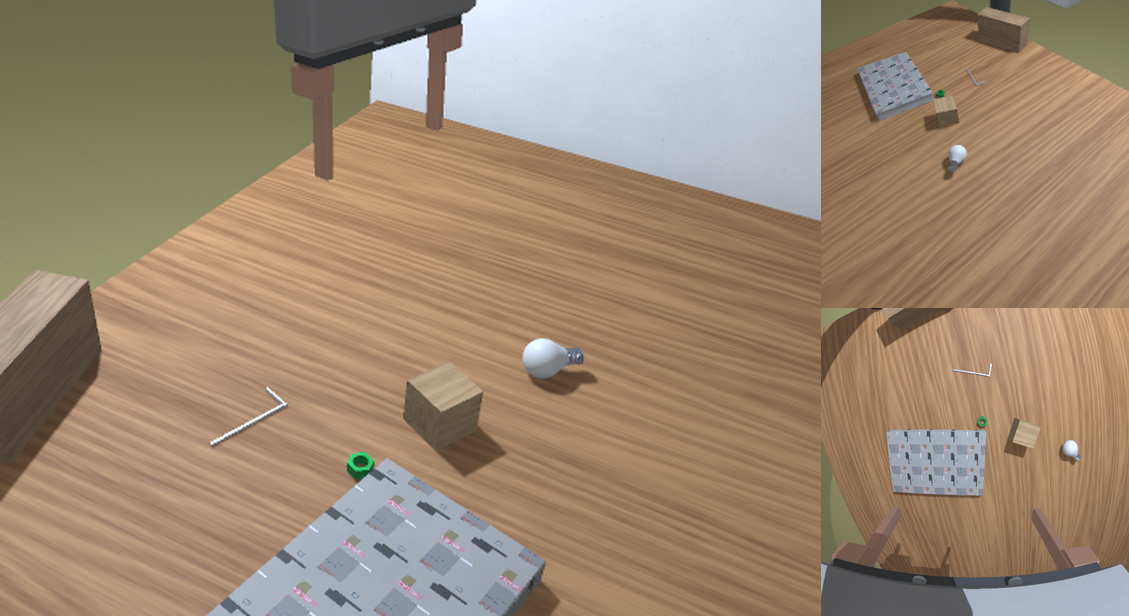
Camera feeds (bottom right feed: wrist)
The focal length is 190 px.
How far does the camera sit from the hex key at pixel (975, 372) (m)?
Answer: around 0.365 metres
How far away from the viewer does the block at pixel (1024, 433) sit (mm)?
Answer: around 366 millimetres
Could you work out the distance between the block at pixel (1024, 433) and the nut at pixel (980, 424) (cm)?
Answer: around 9.3 centimetres
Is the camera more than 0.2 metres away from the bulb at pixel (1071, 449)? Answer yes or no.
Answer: yes
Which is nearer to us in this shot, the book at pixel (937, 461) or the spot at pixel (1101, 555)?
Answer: the book at pixel (937, 461)
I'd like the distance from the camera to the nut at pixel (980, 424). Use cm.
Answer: around 39.4 centimetres
